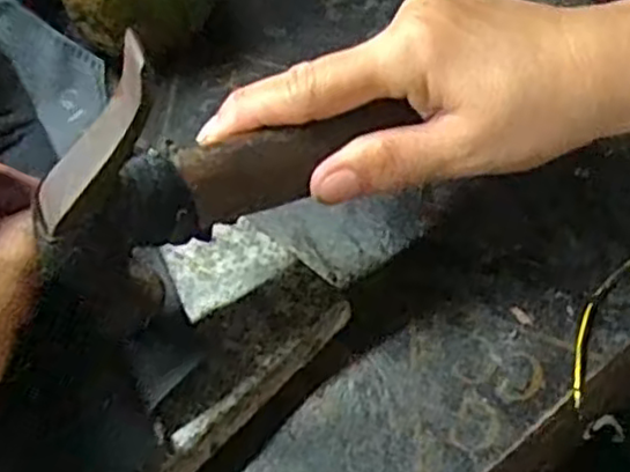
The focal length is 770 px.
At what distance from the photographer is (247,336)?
0.945 feet

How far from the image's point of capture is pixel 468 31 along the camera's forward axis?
24.8 cm

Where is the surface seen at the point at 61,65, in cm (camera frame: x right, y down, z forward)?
(-10.4, -7.1, 32.9)

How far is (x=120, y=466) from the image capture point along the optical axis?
26.9 centimetres

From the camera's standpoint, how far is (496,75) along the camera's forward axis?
241mm

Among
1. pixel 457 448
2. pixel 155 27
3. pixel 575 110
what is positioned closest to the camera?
pixel 575 110

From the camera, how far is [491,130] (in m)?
0.249

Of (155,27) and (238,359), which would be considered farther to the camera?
(155,27)

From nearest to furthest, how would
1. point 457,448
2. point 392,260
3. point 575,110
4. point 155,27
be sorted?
point 575,110 < point 457,448 < point 392,260 < point 155,27

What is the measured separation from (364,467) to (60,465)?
10.1 cm

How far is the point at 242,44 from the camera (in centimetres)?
40.6

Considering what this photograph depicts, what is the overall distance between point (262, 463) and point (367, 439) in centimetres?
3.8

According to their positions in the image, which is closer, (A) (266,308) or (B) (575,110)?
(B) (575,110)

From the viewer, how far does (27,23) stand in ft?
1.073

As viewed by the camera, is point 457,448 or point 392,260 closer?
point 457,448

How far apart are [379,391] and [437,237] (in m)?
0.069

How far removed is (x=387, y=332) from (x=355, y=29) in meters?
0.180

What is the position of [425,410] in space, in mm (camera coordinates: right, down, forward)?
(41, 63, 279)

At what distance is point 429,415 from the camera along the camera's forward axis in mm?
278

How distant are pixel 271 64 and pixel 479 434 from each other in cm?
21.9

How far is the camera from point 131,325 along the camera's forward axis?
0.958 ft

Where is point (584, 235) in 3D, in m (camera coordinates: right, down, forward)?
(0.110, 0.000, 0.304)

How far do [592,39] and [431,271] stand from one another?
0.371ft
